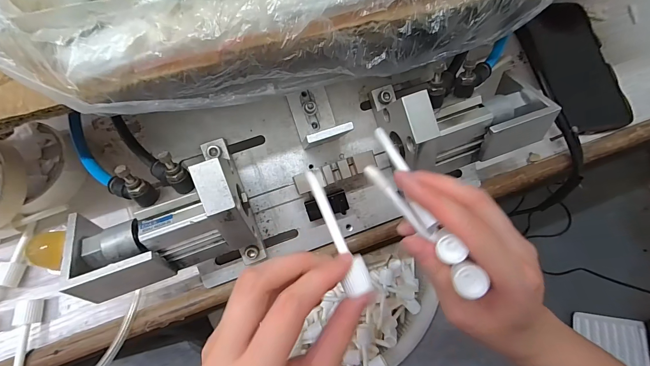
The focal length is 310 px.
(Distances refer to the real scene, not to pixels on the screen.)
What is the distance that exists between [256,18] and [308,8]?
0.031 meters

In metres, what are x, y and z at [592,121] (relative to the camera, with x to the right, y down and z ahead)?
(0.303, -0.070, 0.346)

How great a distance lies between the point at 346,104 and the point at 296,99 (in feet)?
0.154

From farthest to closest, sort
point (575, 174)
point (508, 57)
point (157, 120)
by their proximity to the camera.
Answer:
point (508, 57)
point (575, 174)
point (157, 120)

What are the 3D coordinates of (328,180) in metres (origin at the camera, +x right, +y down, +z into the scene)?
(0.003, -0.002, 0.252)

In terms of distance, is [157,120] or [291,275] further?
[157,120]

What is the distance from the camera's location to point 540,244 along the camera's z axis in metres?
1.161

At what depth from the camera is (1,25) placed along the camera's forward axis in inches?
5.86

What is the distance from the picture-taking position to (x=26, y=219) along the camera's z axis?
0.294 metres

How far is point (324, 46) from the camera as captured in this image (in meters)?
0.183

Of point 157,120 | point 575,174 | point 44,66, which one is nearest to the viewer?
point 44,66

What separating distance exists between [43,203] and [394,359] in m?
0.449

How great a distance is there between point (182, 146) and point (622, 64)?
502mm

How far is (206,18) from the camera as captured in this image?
163 millimetres

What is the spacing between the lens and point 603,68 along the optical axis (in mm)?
358

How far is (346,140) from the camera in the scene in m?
0.285

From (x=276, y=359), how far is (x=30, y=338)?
0.283 meters

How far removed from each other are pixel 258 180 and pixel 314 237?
7.3 cm

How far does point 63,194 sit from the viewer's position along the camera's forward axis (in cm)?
29.7

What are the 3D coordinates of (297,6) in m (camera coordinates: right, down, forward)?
(-0.016, -0.100, 0.173)

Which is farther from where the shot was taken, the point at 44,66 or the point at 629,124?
the point at 629,124

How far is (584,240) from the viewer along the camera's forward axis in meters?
1.060

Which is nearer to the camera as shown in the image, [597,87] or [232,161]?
[232,161]
